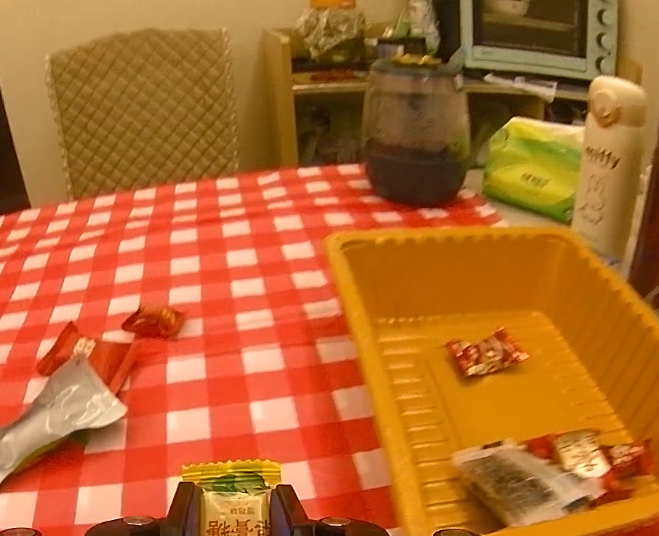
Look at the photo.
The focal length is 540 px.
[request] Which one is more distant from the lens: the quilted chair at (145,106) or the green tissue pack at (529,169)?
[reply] the quilted chair
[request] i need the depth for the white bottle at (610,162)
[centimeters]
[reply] 48.2cm
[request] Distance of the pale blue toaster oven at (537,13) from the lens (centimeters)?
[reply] 118.3cm
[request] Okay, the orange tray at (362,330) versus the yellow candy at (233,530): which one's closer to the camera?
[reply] the yellow candy
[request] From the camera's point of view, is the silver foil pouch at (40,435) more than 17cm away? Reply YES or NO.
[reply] YES
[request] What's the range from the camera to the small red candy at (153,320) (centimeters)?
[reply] 40.4cm
